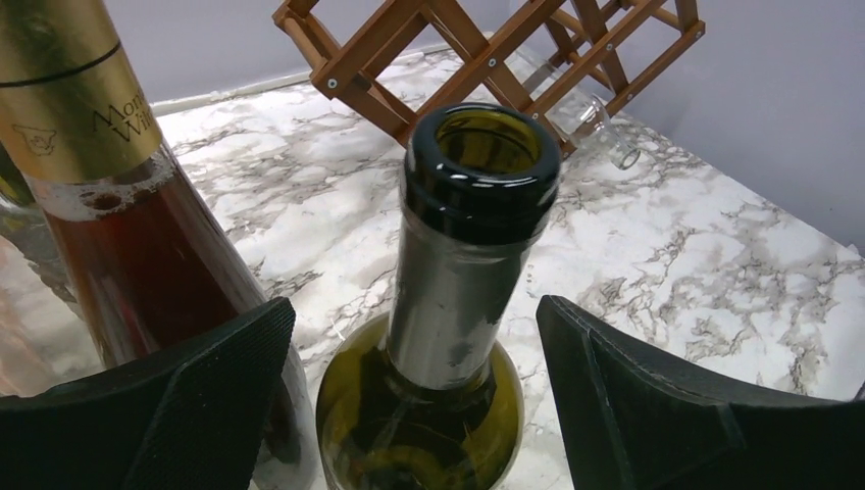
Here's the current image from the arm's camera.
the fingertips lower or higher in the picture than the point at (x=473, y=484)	Higher.
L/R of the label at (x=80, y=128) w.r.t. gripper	Left.
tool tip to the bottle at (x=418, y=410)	3.6 centimeters.
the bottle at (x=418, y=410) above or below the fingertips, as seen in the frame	Below.
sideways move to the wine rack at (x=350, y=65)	5.9 centimeters to the left.
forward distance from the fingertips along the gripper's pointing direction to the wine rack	25.3 centimeters.
